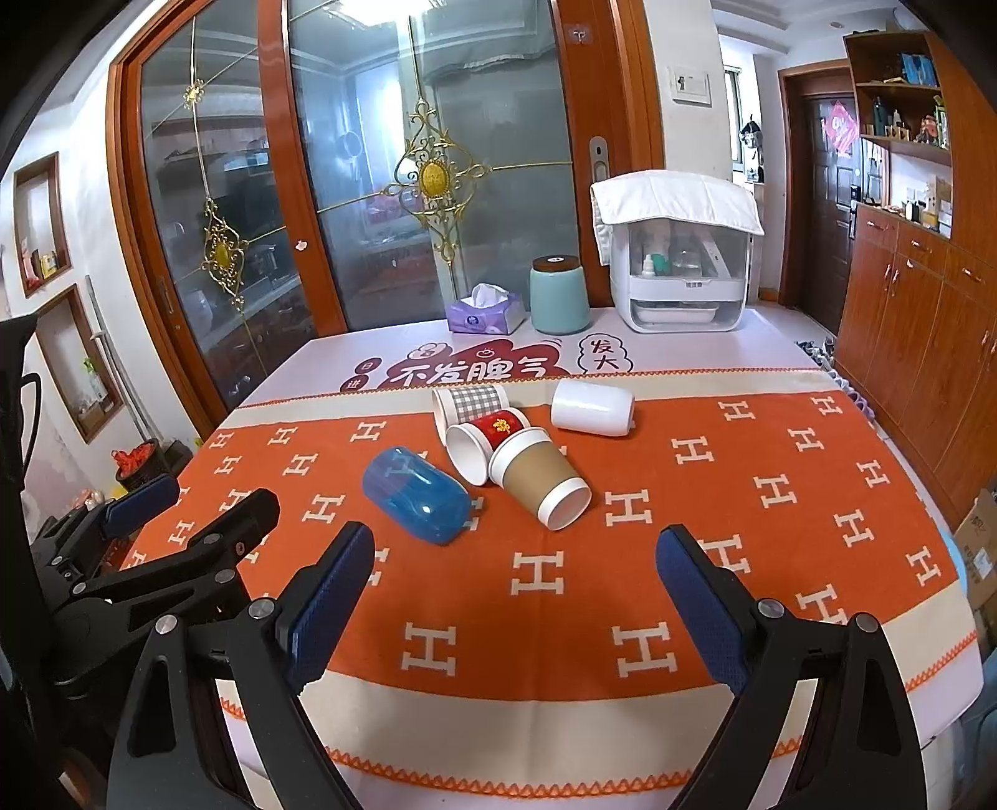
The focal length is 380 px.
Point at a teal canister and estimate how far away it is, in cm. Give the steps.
Location: (559, 296)
Edge pixels: (530, 297), (586, 292)
Size in the image = sqrt((586 - 530)^2 + (297 - 292)^2) = 56 px
True size: about 10.6 cm
Depth = focal length * true size / size in the image = 380 * 10.6 / 56 = 71.9 cm
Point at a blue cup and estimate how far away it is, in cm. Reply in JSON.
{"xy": [403, 485], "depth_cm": 36.6}
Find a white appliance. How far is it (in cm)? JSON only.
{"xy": [673, 234], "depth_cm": 58.3}
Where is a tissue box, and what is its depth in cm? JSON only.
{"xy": [500, 319], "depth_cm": 73.1}
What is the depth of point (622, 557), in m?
0.331
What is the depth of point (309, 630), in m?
0.069
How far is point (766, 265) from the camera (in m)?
2.713
